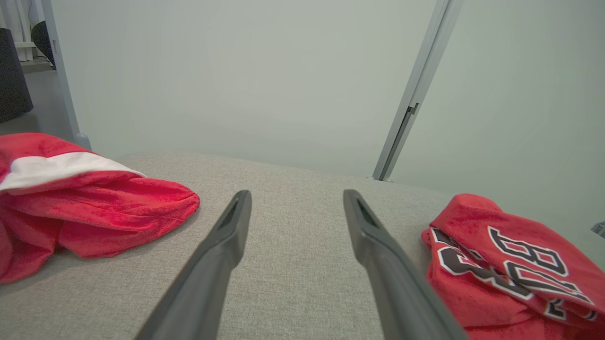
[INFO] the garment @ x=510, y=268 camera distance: 206 mm
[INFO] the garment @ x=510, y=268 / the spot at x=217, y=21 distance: 739 mm
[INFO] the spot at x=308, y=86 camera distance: 663 mm
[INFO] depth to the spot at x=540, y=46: 613 mm
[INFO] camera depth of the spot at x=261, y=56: 624 mm
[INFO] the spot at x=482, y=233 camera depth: 238 mm
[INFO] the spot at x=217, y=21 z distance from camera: 581 mm
